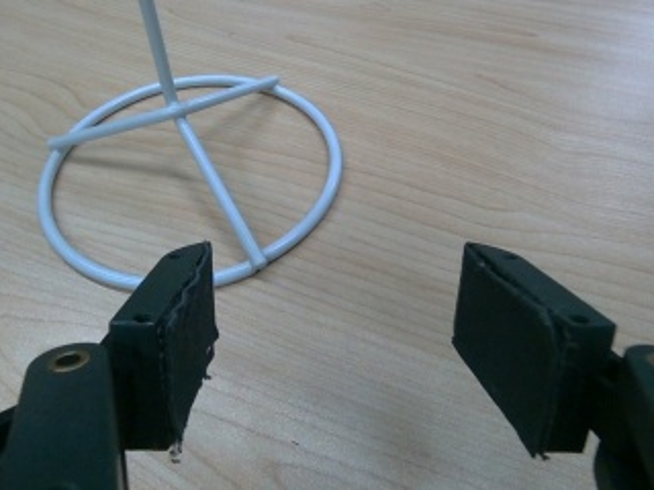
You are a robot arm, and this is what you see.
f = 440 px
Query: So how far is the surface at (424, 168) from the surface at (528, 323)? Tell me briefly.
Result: Estimated: 5.2 inches.
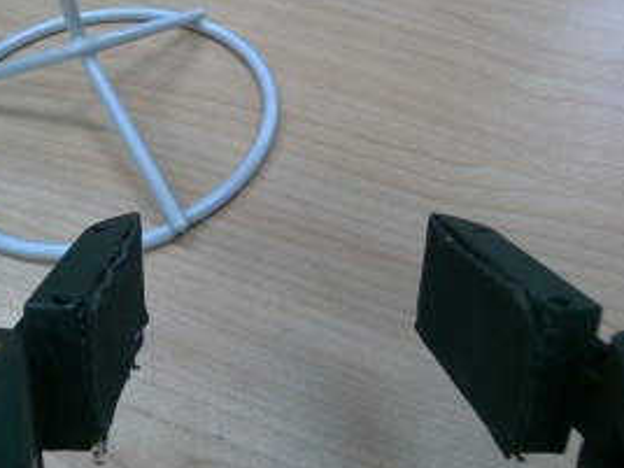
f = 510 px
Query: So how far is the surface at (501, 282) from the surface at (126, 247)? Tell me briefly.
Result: Estimated: 2.4 inches.
